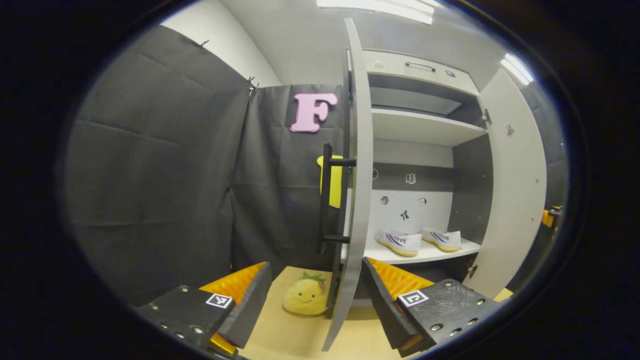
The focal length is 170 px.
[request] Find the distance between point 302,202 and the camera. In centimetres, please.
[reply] 102.4 centimetres
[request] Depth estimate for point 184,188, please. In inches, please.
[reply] 26.2 inches
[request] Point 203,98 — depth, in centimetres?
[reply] 70.4 centimetres
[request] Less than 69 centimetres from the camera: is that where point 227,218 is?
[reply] no
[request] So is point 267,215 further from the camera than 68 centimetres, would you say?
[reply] yes
